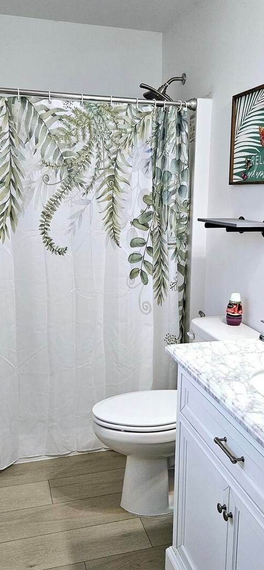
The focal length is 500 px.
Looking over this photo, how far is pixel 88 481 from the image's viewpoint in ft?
7.67

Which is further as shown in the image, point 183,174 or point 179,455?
point 183,174

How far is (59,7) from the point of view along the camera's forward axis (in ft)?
8.57

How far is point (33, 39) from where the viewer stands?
9.23ft

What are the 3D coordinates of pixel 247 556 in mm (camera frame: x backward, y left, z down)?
(-1143, -264, 622)

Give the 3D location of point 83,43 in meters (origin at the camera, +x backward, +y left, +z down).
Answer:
(-2.89, 0.28, -1.40)

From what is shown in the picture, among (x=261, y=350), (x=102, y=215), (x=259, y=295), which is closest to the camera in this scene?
(x=261, y=350)

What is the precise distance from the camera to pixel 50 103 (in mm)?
2232

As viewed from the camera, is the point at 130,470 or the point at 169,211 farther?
the point at 169,211

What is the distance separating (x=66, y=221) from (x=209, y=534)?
4.91 feet

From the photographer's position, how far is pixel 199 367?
4.58 feet

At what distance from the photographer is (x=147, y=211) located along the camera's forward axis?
2457 mm

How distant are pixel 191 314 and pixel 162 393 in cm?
52

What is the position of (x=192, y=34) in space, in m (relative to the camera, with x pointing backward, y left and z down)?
(-2.57, -0.31, -1.29)

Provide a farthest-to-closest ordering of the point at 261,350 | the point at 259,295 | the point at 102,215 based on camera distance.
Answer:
the point at 102,215 → the point at 259,295 → the point at 261,350

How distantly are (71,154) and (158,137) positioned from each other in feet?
1.43

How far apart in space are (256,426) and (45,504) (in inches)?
56.2

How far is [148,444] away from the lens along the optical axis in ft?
6.28

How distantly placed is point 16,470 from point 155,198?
4.91ft

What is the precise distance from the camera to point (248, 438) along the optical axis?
1.13 m

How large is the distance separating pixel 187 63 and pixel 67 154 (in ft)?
2.96

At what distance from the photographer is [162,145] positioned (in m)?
2.41

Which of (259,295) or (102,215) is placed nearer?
(259,295)
